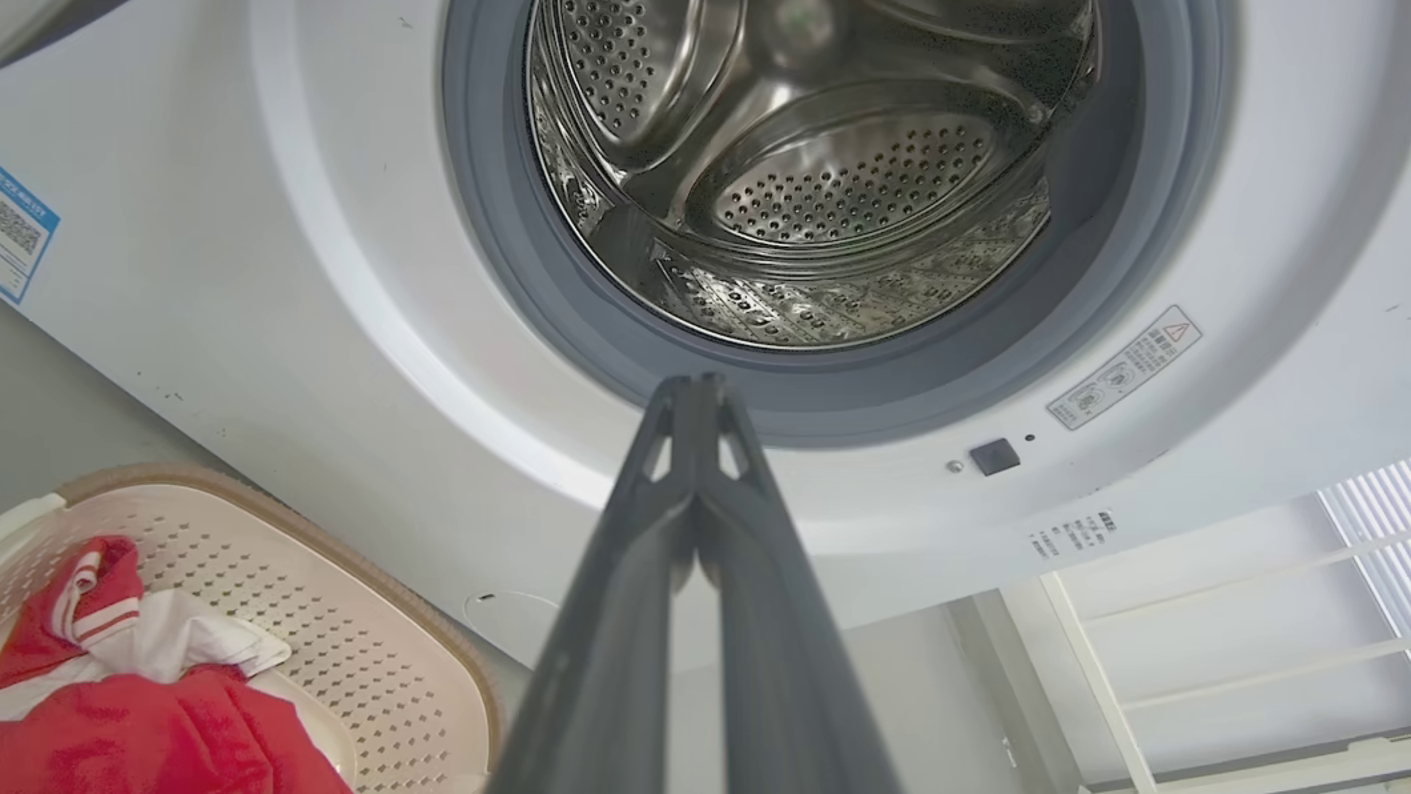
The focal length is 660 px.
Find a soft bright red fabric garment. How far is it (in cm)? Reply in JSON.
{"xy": [80, 609], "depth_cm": 35.7}
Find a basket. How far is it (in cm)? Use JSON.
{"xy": [382, 676], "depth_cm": 44.5}
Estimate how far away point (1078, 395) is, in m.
0.356
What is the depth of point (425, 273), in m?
0.370
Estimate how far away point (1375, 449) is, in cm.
32.5
